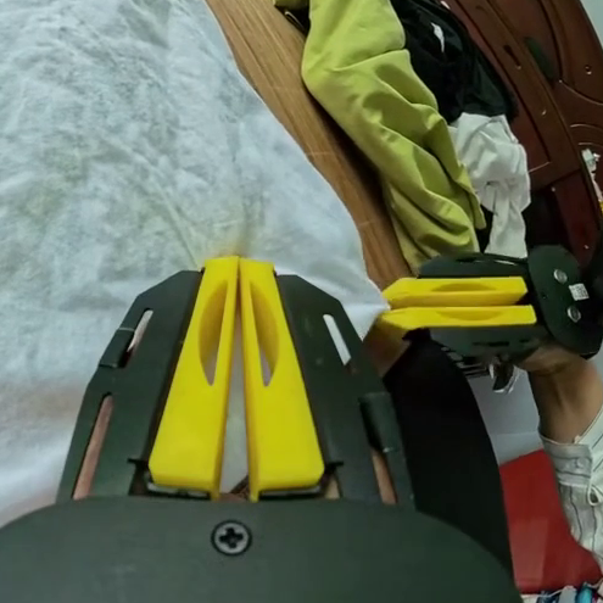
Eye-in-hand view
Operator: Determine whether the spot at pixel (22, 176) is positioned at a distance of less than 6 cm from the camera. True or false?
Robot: false
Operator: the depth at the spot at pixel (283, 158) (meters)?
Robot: ~0.268 m
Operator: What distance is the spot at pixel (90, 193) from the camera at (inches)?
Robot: ~5.7 in
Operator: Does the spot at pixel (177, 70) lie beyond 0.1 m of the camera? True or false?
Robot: true
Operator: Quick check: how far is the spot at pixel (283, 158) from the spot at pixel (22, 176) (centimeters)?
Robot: ~19.9 cm
